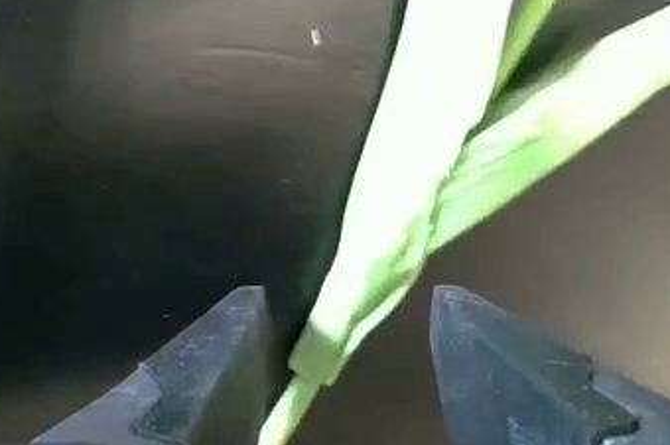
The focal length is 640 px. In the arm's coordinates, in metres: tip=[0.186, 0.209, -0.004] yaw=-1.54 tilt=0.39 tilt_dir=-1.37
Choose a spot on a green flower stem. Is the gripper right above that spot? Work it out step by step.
Green flower stem: at (414, 193)
Going straight down, the gripper lands at: (352, 306)
Gap right in the image ≈ 0.011 m
Gap up in the image ≈ 0.020 m
Image right, in the arm's axes = (cos(yaw), sin(yaw)) = (cos(-1.54), sin(-1.54)) = (0.031, -1.000)
Image up, in the arm's axes = (-sin(yaw), cos(yaw)) = (1.000, 0.031)
Move = gap right * image right + gap up * image up = 0.011 * (0.031, -1.000) + 0.020 * (1.000, 0.031) = (0.020, -0.010) m
Goal = tip + move = (0.186, 0.209) + (0.020, -0.010) = (0.206, 0.199) m
Distance to move = sqrt(0.020^2 + (-0.010)^2) = 0.022 m
Lined up (within 0.02 m)? 0.022 >= 0.02, so no
